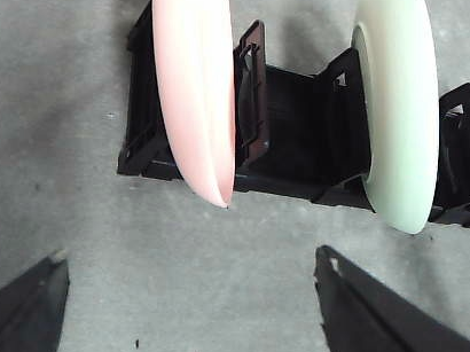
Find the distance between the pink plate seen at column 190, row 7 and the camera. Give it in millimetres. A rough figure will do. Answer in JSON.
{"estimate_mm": 256}
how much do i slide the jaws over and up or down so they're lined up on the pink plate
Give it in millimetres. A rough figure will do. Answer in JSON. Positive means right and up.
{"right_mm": -2, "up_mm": 42}
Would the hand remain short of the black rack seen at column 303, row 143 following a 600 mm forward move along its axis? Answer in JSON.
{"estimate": false}
